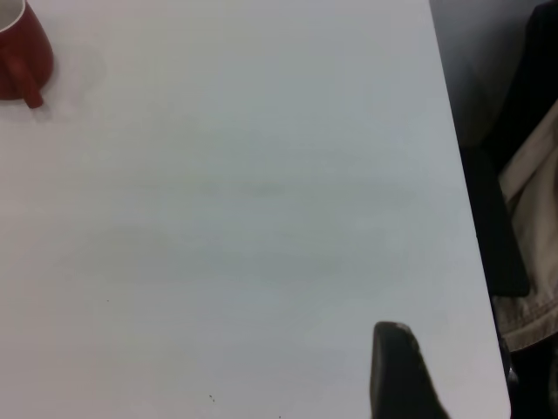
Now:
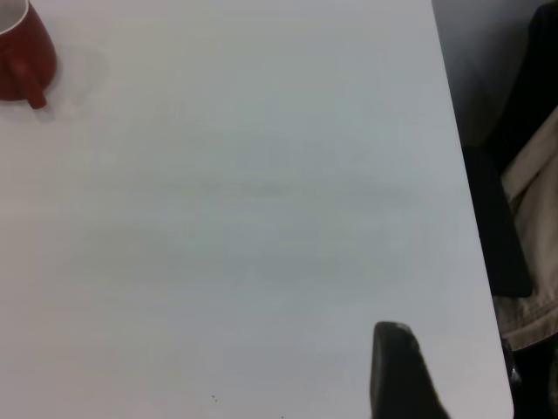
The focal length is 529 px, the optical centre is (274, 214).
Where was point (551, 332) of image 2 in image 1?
[551, 331]
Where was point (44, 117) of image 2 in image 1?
[41, 116]
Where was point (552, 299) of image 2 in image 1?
[551, 299]
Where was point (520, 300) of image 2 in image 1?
[520, 300]
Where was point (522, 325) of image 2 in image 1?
[522, 325]
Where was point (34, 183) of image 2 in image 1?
[31, 183]
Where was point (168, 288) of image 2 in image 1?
[166, 288]
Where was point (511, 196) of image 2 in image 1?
[508, 197]
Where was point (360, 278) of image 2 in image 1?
[358, 277]
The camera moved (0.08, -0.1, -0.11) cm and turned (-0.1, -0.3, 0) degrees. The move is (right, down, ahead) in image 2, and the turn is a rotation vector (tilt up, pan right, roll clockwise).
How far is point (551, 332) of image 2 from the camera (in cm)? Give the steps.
Same point in image 1: (551, 331)
Lens distortion: small
Corrected for the turn = (551, 331) rotated by (0.1, 0.3, 0) degrees = (554, 330)
Shift in x = 554 − 551 = 3 px, too small to triangulate
Estimated depth ≈ 73.4 cm
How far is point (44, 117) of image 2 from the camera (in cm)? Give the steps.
Same point in image 1: (41, 116)
Lens distortion: small
Corrected for the turn = (41, 116) rotated by (0.1, 0.3, 0) degrees = (44, 115)
Shift in y = 115 − 117 = -2 px, too small to triangulate
Estimated depth ≈ 57.3 cm
